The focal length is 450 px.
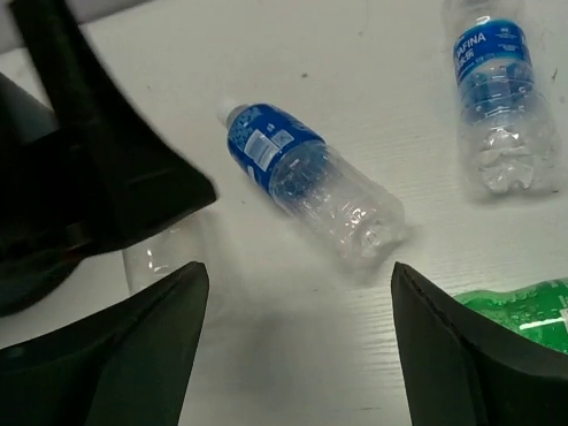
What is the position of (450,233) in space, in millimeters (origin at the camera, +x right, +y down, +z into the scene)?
(128, 15, 337)

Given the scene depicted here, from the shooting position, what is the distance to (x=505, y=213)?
0.327 meters

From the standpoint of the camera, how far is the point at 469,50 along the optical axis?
33.6cm

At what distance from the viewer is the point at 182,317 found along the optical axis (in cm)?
12.6

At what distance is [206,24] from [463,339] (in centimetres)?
57.0

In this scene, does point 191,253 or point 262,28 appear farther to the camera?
point 262,28

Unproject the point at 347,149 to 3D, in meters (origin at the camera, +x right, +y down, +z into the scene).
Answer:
(0.059, -0.058, 0.410)

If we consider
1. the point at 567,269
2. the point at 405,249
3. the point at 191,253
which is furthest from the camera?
the point at 191,253

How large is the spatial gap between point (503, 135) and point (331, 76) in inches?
8.27

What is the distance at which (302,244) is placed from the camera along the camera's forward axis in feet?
1.252

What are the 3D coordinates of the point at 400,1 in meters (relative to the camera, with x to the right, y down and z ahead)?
(0.122, -0.221, 0.466)

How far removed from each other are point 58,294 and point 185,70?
286 millimetres

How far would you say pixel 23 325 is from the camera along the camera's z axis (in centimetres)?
46.6

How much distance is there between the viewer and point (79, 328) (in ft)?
0.308

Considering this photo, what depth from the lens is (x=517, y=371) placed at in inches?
2.44

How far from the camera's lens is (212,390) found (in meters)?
0.355

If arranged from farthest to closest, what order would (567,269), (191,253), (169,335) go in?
(191,253)
(567,269)
(169,335)

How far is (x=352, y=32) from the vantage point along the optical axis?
1.549ft

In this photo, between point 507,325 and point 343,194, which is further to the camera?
point 343,194

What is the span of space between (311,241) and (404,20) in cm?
25.2

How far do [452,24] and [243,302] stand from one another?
294mm

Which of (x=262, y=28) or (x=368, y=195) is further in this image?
(x=262, y=28)

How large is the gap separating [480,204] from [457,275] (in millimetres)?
61
